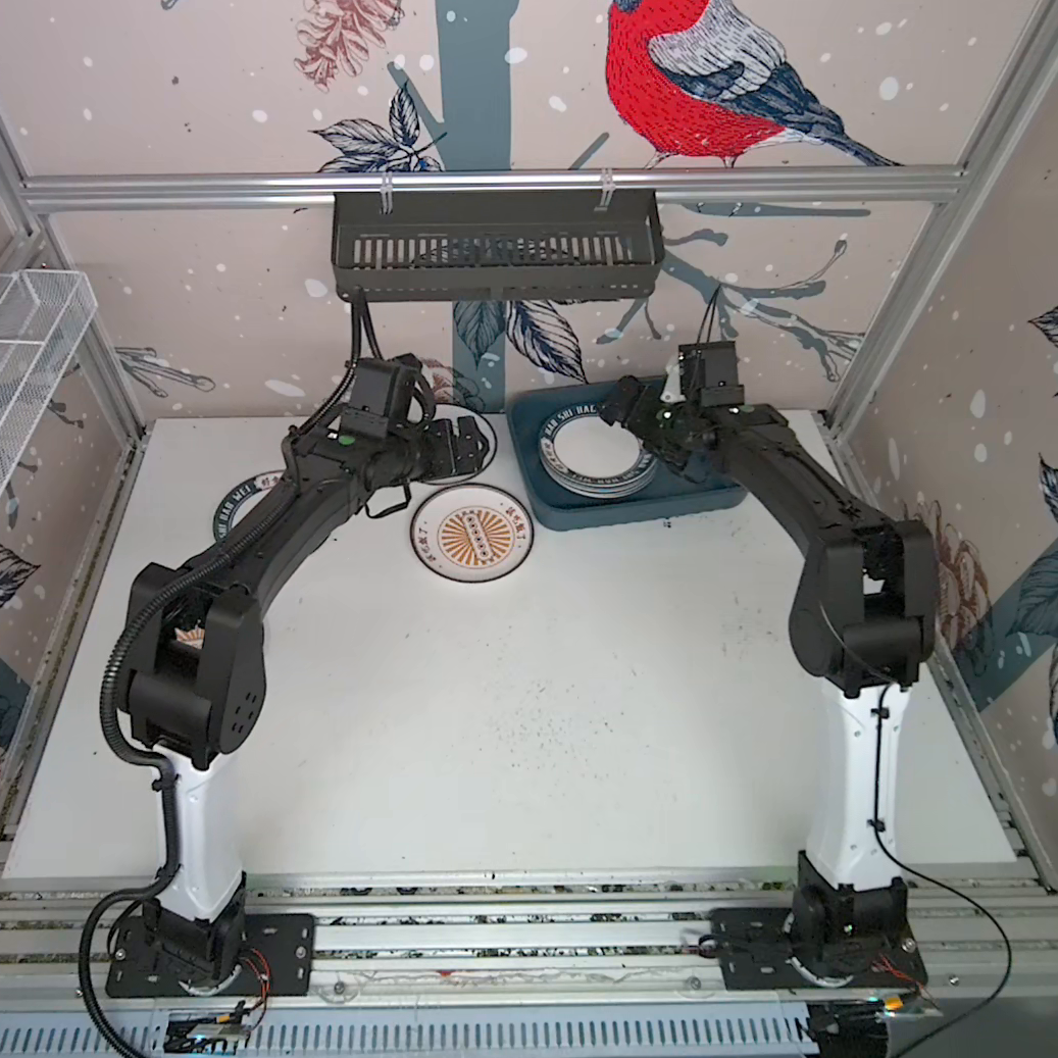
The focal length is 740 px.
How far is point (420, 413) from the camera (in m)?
0.80
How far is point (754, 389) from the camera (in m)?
1.21
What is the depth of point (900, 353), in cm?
112.2
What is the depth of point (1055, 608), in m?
0.82
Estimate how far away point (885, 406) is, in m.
1.17
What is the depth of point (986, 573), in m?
0.93
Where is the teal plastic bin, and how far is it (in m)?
(669, 494), 1.079 m
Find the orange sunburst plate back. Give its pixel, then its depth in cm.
(463, 533), 107.9 cm
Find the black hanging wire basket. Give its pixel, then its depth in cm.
(609, 244), 95.1 cm
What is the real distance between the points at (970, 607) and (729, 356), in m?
0.50
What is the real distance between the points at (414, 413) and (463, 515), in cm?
32.4
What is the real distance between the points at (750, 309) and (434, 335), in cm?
48.1
